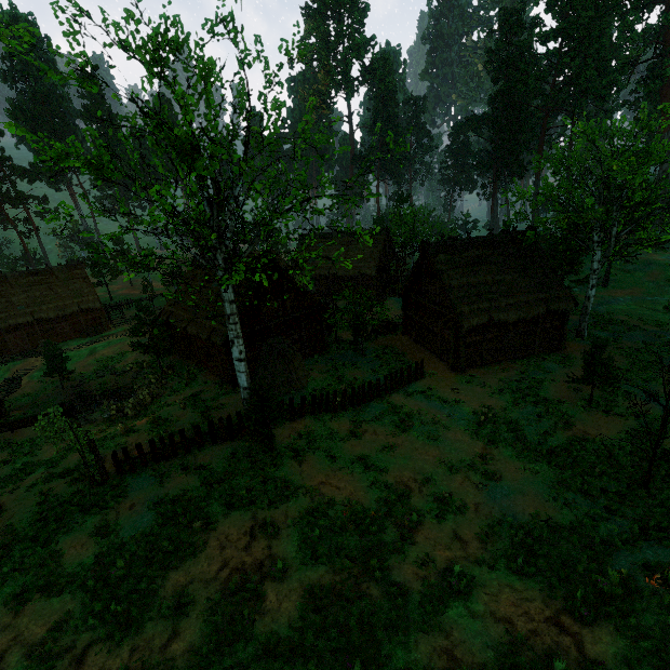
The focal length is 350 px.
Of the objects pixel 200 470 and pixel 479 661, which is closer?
pixel 479 661

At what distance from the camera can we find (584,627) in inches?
307

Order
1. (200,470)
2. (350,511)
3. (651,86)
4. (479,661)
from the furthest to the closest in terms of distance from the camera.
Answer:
1. (651,86)
2. (200,470)
3. (350,511)
4. (479,661)

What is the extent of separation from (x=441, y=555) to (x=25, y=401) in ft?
106

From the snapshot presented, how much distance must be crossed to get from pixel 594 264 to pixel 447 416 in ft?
52.0

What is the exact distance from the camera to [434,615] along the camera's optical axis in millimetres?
8362

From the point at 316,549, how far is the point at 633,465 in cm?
1234

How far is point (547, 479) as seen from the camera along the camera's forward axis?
1307cm

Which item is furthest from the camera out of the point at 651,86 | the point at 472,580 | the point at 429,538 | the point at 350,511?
the point at 651,86

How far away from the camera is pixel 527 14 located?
81.1m

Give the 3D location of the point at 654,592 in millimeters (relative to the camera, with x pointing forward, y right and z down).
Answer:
(8279, 7629, 6167)

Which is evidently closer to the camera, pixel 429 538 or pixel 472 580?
pixel 472 580

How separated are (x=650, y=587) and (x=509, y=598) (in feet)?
11.0

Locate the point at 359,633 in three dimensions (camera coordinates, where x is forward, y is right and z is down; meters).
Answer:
(8.04, 0.57, 7.01)

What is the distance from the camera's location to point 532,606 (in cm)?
843

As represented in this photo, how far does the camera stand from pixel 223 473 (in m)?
14.1

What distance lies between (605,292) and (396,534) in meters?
38.9

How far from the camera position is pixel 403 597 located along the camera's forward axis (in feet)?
29.2

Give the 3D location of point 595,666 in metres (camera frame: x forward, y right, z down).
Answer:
(7.05, 5.33, 6.77)

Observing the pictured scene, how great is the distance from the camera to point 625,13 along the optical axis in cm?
5130

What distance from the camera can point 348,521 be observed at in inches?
459

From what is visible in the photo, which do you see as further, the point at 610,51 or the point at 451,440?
the point at 610,51

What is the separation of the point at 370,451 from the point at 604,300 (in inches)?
1267
